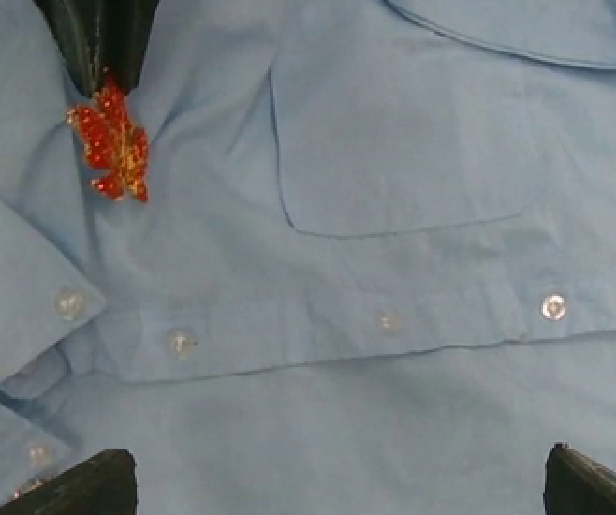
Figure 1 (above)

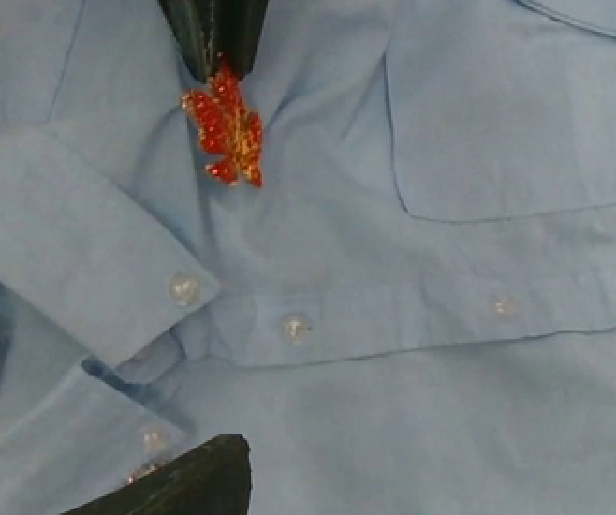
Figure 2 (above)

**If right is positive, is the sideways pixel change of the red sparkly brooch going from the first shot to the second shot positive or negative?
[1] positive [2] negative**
[1] positive

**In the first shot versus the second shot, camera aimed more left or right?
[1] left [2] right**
[2] right

